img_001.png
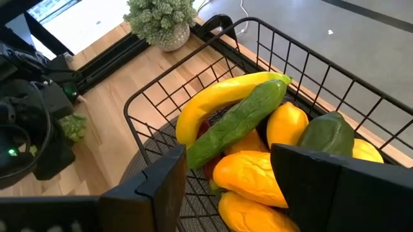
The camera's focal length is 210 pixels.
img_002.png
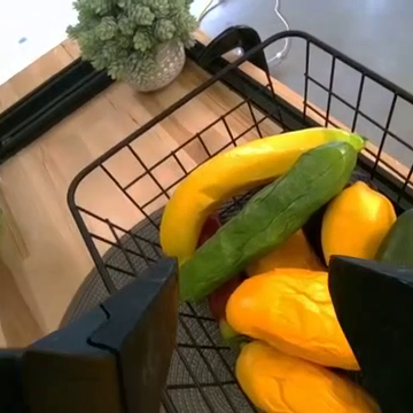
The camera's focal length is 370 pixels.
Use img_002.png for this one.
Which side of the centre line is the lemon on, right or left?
Right.
